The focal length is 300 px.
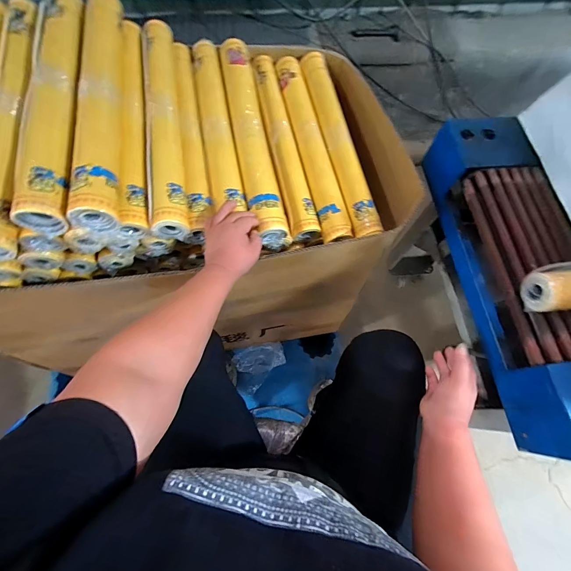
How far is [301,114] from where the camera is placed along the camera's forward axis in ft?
2.313

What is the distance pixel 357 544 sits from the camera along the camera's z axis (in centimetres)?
21.3

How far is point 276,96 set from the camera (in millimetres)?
726

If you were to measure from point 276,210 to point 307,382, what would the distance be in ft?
2.154

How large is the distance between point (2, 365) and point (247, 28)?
158.1cm

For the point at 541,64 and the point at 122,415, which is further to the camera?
the point at 541,64

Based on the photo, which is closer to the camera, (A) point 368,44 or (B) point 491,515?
(B) point 491,515

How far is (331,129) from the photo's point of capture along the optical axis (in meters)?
0.695

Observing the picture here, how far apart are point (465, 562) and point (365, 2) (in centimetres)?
157.0

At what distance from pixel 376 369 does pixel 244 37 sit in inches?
53.72

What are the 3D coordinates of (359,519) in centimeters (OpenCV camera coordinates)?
(6.1, 19.0, 24.6)

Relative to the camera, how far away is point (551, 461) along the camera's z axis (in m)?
1.053

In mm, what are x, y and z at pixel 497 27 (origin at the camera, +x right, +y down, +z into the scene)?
(857, -1045, 1222)

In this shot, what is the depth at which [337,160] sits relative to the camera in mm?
674

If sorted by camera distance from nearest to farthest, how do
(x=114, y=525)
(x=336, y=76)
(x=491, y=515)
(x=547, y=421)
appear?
(x=114, y=525)
(x=491, y=515)
(x=547, y=421)
(x=336, y=76)

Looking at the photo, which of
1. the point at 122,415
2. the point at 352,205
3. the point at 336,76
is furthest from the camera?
the point at 336,76

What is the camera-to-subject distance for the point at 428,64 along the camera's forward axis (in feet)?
4.127

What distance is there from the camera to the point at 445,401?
43.1 cm

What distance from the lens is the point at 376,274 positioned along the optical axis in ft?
4.155

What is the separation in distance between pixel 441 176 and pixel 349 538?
27.49 inches

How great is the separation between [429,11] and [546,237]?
4.001 ft

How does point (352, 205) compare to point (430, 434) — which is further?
point (352, 205)

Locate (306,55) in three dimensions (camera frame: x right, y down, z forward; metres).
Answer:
(0.052, -0.579, 0.759)
